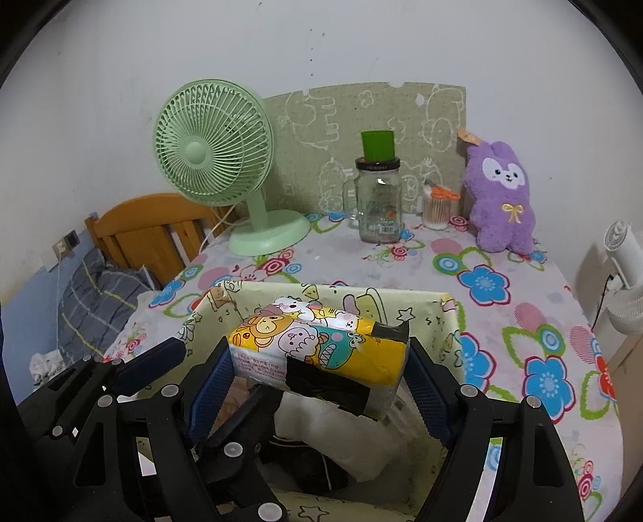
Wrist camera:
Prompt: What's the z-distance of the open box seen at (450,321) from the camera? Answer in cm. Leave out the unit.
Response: 14.1

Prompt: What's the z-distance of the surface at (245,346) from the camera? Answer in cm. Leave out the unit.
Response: 9.6

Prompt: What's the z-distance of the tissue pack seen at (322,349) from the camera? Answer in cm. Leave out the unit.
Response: 9.1

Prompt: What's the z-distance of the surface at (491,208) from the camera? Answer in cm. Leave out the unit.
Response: 32.8

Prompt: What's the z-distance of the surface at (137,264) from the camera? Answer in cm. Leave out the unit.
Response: 85.9

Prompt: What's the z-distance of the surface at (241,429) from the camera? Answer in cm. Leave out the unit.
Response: 8.0

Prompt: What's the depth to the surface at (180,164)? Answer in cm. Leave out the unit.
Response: 31.6

